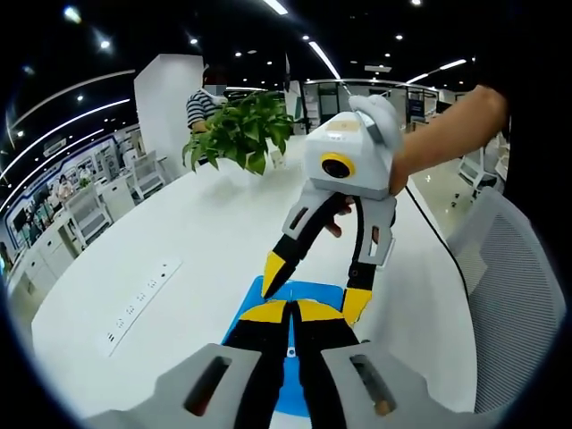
In camera coordinates, the point at 371,186 has a depth of 0.143 m.
The point at 239,257 is at a depth of 0.370 m.
The picture puts the point at 314,259 at a depth of 0.344 m.
From the viewpoint of this photo, the point at 382,315 is 0.225 m away.
